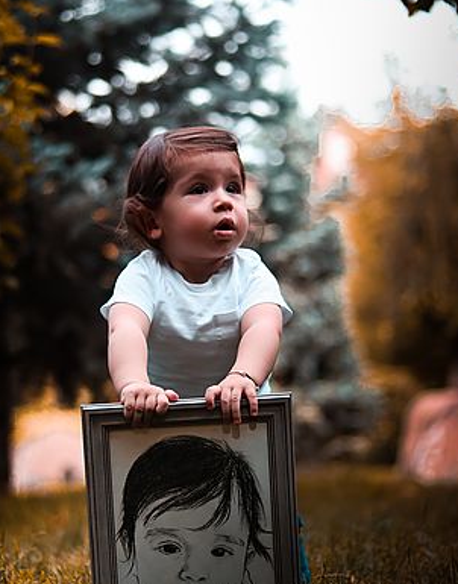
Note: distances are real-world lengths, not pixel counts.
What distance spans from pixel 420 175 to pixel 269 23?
17.3 ft

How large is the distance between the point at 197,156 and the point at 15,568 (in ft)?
3.94

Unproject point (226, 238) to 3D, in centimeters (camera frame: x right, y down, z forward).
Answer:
(-1, -13, 242)

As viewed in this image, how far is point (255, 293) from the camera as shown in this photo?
2451 millimetres

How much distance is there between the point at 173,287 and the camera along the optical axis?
2.45 m

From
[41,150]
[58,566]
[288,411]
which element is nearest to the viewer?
[288,411]

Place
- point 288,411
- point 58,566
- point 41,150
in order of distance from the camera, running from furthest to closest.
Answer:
point 41,150
point 58,566
point 288,411

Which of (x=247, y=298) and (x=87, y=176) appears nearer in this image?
(x=247, y=298)

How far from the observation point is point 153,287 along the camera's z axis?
244 centimetres

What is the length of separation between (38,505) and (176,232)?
2.82 metres

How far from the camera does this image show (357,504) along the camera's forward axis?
19.3ft

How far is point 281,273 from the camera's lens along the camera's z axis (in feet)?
25.7

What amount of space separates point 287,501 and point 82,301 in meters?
3.52

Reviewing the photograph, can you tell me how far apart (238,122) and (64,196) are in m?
1.38

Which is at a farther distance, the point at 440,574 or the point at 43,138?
the point at 43,138

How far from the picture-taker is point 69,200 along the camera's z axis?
5.17 meters

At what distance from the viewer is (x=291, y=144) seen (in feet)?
31.3

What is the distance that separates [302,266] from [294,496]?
7.45 metres

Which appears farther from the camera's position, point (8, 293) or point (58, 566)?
point (8, 293)

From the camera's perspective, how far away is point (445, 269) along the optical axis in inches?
429

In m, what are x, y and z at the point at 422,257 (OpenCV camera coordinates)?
(2.10, -0.38, 11.09)

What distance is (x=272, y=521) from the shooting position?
2.18 meters

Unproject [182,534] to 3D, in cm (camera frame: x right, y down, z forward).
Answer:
(-10, 51, 216)
